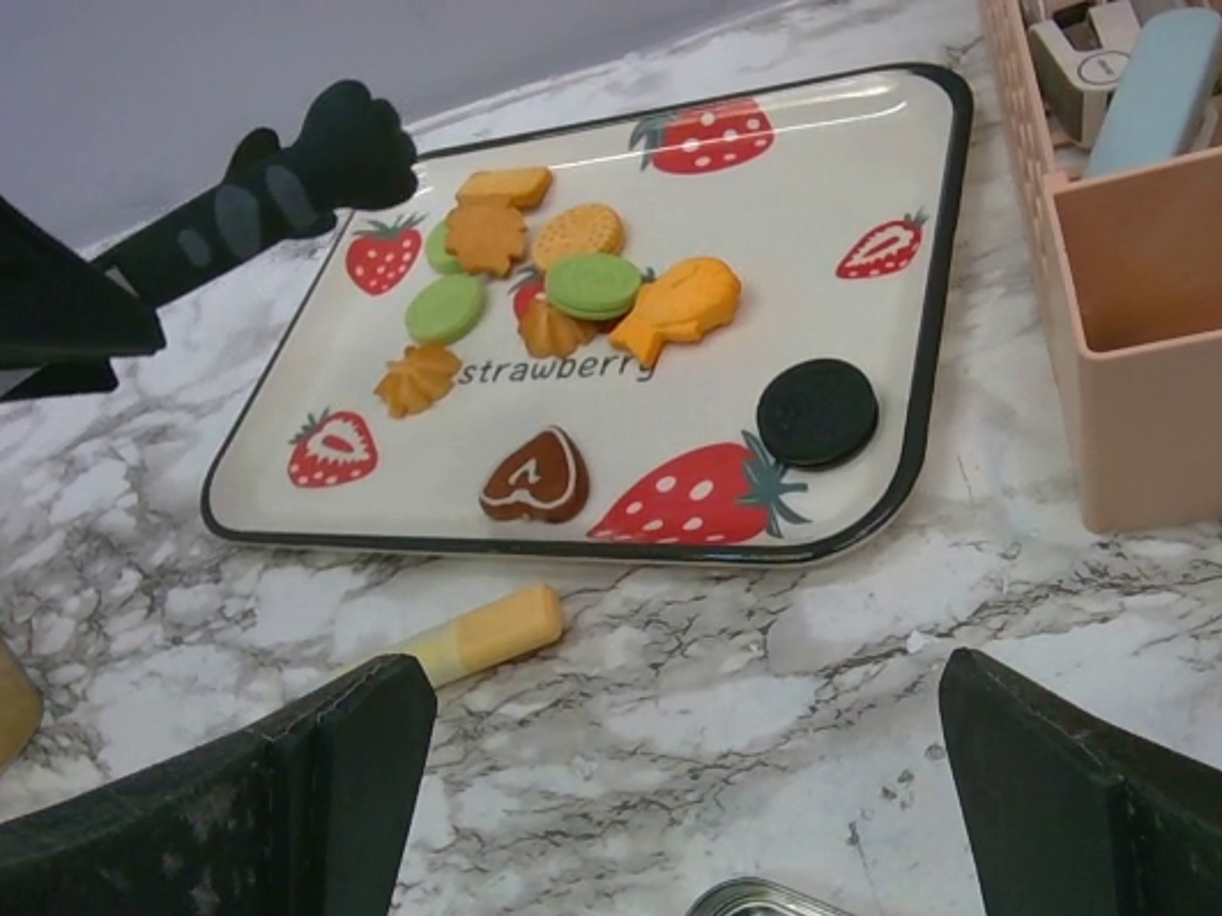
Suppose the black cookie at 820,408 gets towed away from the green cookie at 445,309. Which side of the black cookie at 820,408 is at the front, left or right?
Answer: right
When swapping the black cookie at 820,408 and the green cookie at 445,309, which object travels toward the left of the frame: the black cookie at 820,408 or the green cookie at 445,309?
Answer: the black cookie
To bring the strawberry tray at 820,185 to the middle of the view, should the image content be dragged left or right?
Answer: left
